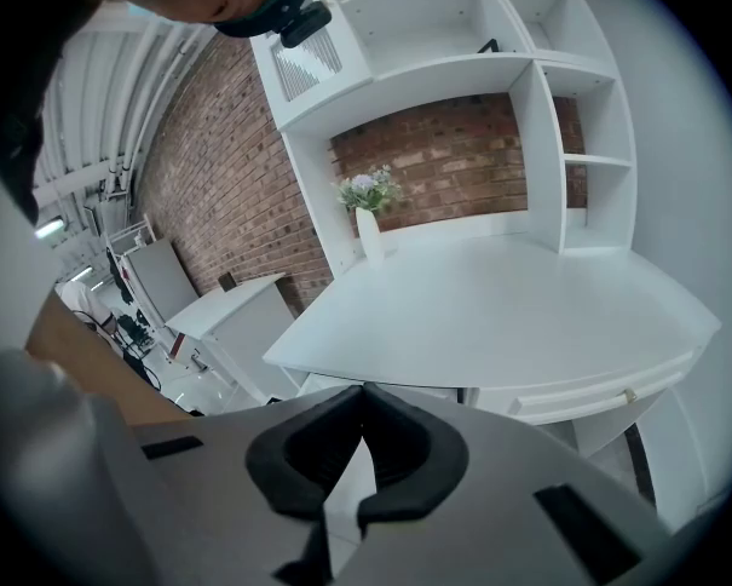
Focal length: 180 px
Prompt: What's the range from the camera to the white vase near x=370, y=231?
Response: Approximately 0.600 meters

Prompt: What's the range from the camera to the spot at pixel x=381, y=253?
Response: Approximately 0.637 meters

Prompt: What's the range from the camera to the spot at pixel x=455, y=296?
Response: Approximately 0.355 meters

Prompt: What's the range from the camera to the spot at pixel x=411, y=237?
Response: Approximately 0.676 meters

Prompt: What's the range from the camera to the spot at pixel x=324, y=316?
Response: Approximately 0.436 meters

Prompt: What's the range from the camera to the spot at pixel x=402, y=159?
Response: Approximately 0.594 meters

